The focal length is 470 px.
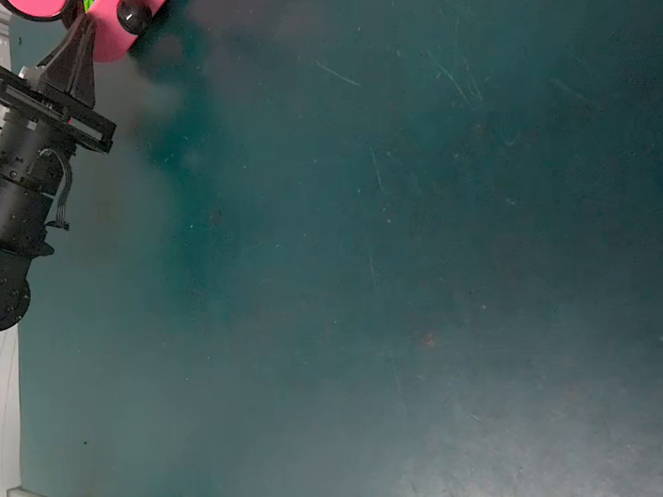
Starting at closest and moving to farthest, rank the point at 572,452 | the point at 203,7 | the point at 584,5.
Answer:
the point at 572,452, the point at 584,5, the point at 203,7

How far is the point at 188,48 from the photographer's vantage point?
0.429 metres

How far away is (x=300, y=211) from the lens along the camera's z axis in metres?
0.327

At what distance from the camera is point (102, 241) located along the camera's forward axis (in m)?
0.505

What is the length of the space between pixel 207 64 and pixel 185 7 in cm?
7.0

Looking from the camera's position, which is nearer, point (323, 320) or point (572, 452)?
point (572, 452)

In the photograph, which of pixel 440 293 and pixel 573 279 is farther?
pixel 440 293

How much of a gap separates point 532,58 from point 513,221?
0.074 metres

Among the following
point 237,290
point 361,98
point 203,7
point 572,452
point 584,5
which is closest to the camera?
point 572,452

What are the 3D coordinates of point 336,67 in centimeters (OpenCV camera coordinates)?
(0.2, -10.8, 31.9)

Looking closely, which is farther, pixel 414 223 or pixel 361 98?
pixel 361 98

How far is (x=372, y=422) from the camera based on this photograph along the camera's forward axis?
278 millimetres

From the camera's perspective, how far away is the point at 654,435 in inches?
7.84

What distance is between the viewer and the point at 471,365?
0.810 ft

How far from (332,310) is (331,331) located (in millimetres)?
13

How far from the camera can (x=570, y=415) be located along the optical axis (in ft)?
0.714

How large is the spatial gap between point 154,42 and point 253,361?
0.318 metres

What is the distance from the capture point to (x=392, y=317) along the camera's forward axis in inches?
10.91

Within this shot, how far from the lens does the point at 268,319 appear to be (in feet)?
1.106

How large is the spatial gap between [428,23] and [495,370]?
0.182 m

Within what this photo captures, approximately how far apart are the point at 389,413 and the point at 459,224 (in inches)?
4.24

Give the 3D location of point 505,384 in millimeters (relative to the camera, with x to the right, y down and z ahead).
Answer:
(85, 64, 236)

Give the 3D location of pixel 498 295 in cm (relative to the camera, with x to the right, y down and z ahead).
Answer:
(8.3, 2.3, 24.3)
